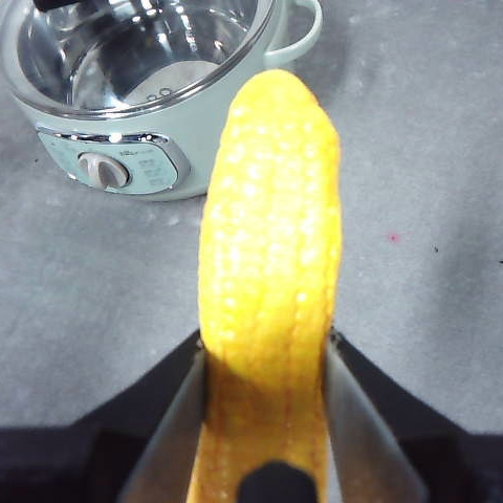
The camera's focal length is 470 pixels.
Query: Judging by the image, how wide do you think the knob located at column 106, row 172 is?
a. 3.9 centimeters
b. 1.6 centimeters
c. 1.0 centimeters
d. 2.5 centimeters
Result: a. 3.9 centimeters
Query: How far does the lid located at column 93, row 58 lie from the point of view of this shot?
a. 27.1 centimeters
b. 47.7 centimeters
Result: b. 47.7 centimeters
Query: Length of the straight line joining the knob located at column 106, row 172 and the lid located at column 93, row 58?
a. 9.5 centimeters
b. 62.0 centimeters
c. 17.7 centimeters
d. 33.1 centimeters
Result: c. 17.7 centimeters
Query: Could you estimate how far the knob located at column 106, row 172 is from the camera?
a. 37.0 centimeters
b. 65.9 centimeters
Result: a. 37.0 centimeters
